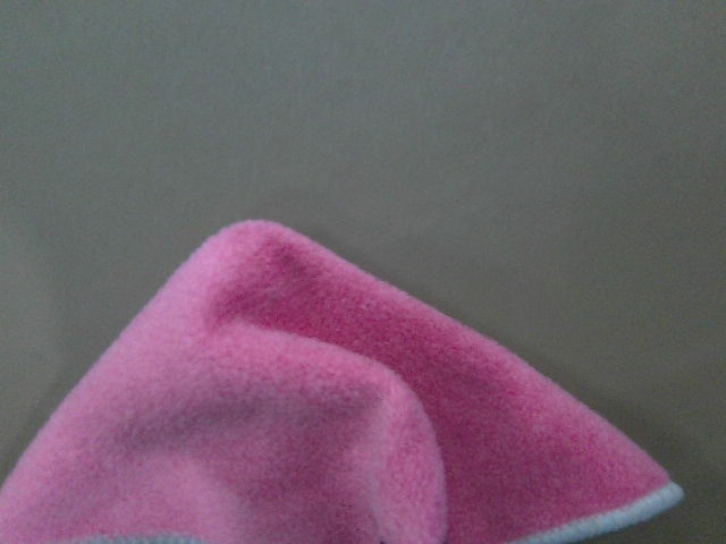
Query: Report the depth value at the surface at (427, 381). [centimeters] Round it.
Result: Approx. 16 cm
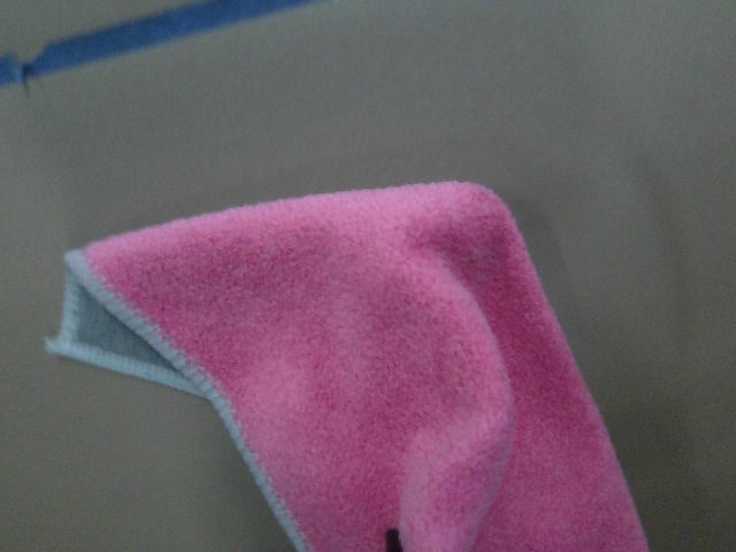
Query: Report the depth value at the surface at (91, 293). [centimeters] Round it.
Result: Approx. 18 cm
